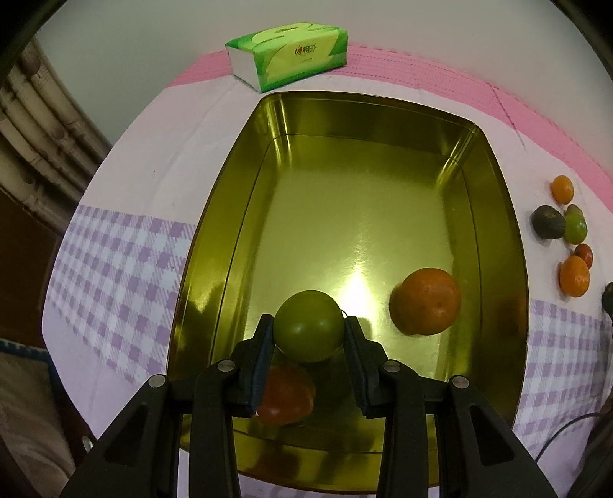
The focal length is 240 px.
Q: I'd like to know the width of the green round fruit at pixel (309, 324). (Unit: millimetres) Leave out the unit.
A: 33
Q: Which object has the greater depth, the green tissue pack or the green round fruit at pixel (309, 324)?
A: green tissue pack
